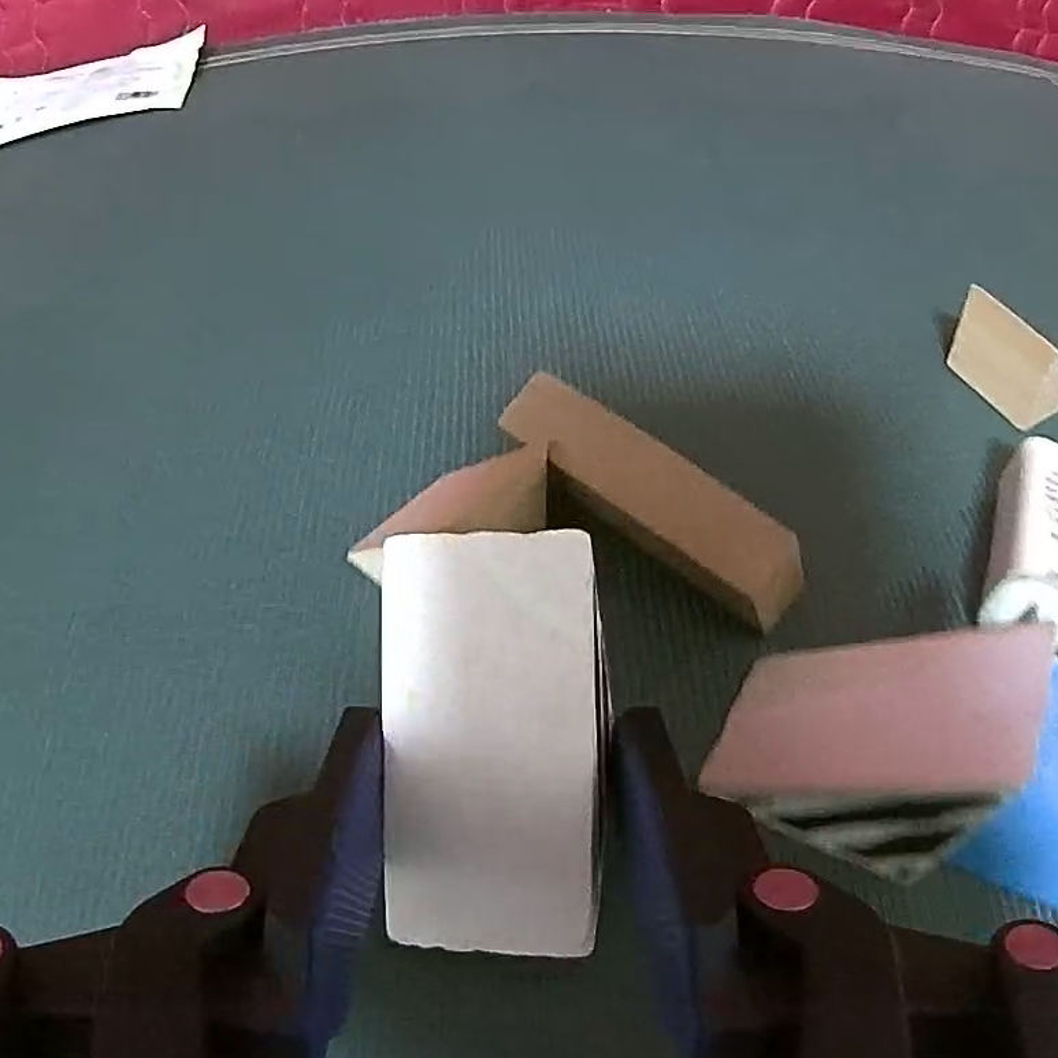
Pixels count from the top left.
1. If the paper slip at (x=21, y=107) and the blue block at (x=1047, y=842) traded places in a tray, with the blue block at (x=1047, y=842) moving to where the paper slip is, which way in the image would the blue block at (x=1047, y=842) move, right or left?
left
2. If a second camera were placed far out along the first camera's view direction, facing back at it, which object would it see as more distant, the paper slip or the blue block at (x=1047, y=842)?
the blue block
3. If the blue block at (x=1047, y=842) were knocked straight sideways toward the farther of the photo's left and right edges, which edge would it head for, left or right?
left
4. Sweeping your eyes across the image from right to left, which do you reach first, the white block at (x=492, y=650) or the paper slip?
the white block
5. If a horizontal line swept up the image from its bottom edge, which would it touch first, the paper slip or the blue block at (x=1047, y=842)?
the blue block
